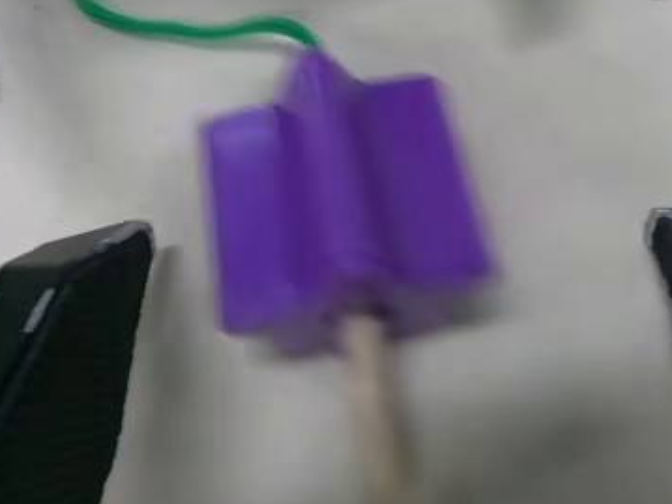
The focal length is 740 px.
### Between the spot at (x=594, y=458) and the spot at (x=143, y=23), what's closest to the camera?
the spot at (x=594, y=458)

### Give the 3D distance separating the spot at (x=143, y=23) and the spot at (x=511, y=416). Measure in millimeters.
about 87 mm

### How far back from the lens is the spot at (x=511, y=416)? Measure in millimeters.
about 96 mm

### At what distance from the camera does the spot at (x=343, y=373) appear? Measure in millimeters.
about 101 mm

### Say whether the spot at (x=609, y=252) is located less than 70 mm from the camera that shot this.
nope

